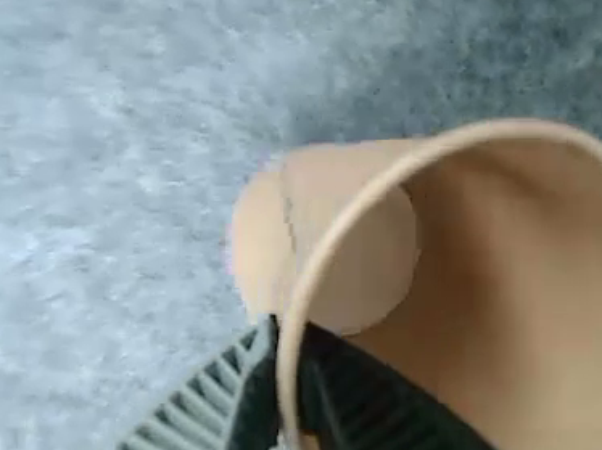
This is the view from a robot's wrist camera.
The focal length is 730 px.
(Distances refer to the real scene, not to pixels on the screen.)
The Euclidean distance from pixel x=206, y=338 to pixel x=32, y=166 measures 72 millimeters.
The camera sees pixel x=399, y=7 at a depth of 196 millimeters.
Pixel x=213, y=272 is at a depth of 223 millimeters.
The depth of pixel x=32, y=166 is 223 millimeters.
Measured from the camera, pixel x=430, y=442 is 97 millimeters away.
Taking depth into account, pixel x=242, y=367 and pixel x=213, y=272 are 109 millimeters apart.
